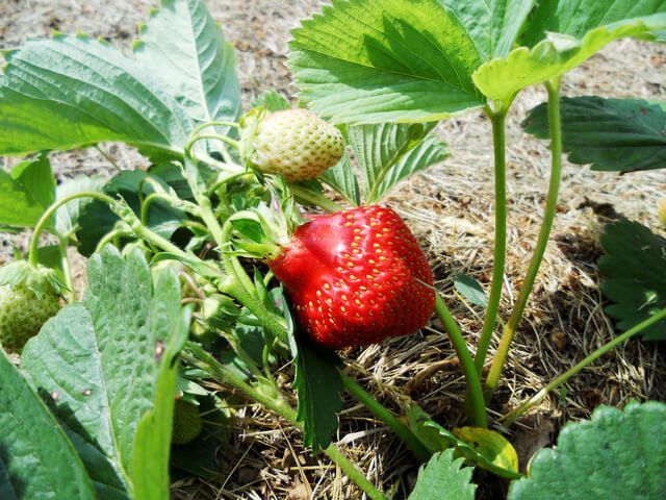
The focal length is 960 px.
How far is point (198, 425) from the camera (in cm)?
27.8
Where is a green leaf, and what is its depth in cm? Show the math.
Position in the image: (608, 132)
Edges: (526, 118), (665, 142)
Size in pixels = √((665 - 526)² + (142 - 118)²) = 141 px
Real size ≈ 4.5 cm
Depth = focal length × real size / size in pixels = 960 × 4.5 / 141 = 30.6 cm
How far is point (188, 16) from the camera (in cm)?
32.4
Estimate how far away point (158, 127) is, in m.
0.307
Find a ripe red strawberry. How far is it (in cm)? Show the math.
Position in the image: (356, 278)
Edges: (271, 259), (433, 297)
Size in pixels = √((433 - 271)² + (297 - 259)²) = 166 px
Real size ≈ 4.3 cm
Depth = focal length × real size / size in pixels = 960 × 4.3 / 166 = 24.9 cm
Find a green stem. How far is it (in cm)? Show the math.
Position in the image: (542, 238)
Edges: (489, 397), (558, 78)
Size in pixels = √((558 - 489)² + (397 - 78)²) = 326 px
Real size ≈ 9.1 cm
Depth = focal length × real size / size in pixels = 960 × 9.1 / 326 = 26.8 cm
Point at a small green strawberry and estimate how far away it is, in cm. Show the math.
Position in the image: (296, 145)
Edges: (251, 142), (343, 147)
Size in pixels = √((343 - 251)² + (147 - 142)²) = 92 px
Real size ≈ 2.6 cm
Depth = focal length × real size / size in pixels = 960 × 2.6 / 92 = 27.1 cm
